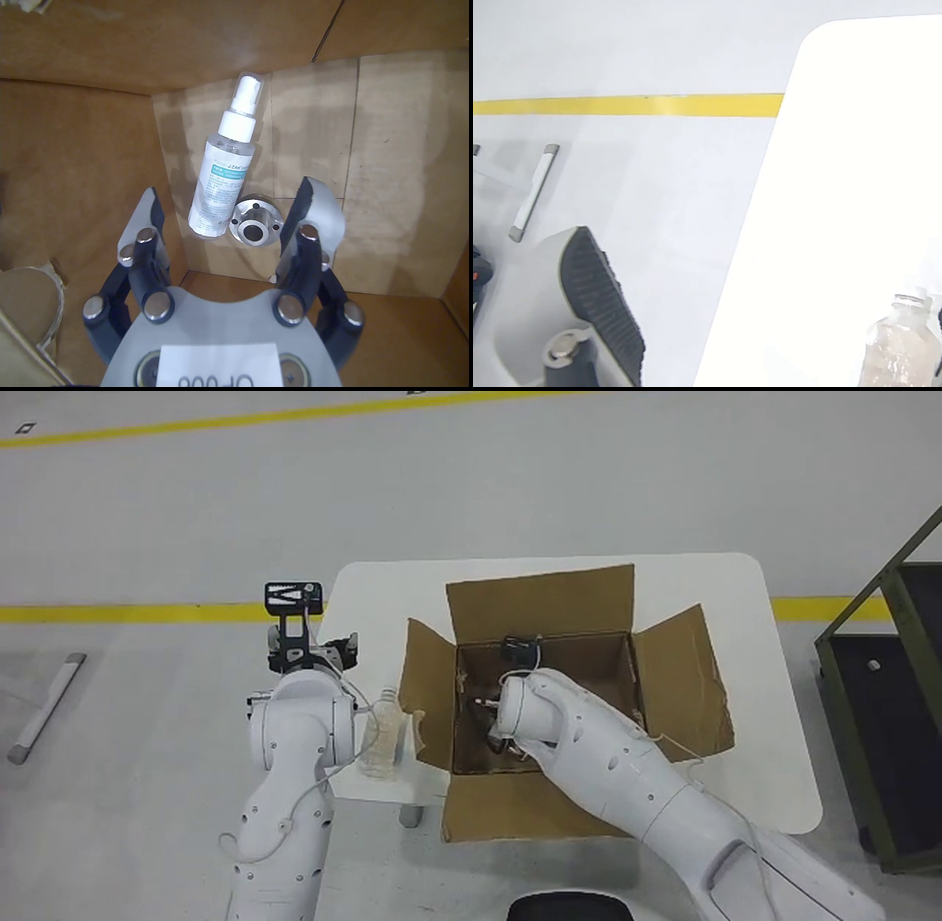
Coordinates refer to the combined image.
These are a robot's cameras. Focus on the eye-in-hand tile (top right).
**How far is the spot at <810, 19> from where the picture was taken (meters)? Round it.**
1.37 m

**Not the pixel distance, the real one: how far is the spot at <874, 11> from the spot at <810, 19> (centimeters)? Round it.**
24 cm

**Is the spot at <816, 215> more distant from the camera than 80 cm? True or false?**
false

